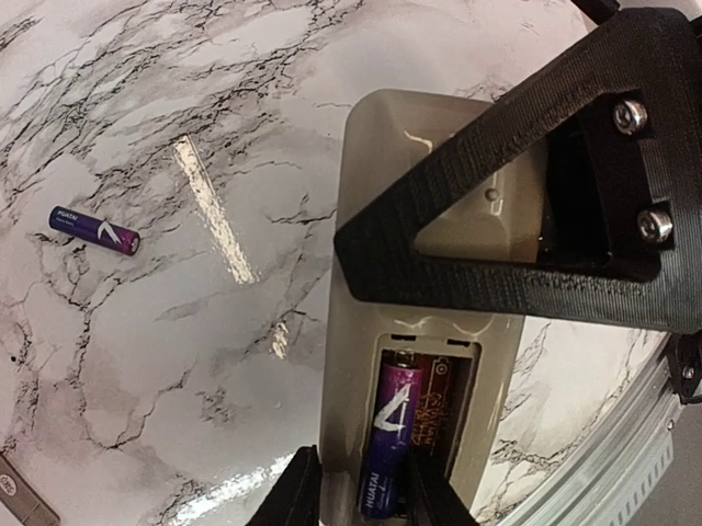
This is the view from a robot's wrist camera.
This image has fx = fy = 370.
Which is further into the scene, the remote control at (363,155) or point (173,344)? point (173,344)
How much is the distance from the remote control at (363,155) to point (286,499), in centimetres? 7.5cm
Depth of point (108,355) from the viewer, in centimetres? 12.8cm
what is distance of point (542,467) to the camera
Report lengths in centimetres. 18.0cm
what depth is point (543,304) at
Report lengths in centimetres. 6.6cm
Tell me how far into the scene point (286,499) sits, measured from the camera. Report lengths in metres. 0.066m
